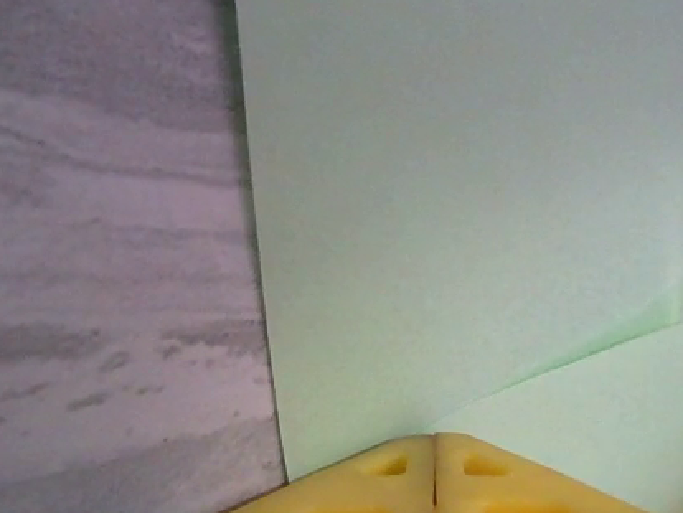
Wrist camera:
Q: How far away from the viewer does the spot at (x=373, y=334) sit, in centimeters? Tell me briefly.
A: The distance from the camera to the spot at (x=373, y=334) is 8.3 centimeters.
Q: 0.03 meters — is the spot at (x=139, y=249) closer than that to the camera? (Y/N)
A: N
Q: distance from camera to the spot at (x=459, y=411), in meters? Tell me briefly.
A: In camera coordinates, the spot at (x=459, y=411) has a depth of 0.098 meters.
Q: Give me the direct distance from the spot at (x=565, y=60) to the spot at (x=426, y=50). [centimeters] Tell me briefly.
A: The spot at (x=426, y=50) lies at a distance from the spot at (x=565, y=60) of about 3.0 centimeters.
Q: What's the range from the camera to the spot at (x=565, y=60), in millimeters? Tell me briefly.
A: Relative to the camera, the spot at (x=565, y=60) sits at a depth of 96 millimeters.
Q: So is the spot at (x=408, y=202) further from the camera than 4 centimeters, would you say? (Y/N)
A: Y
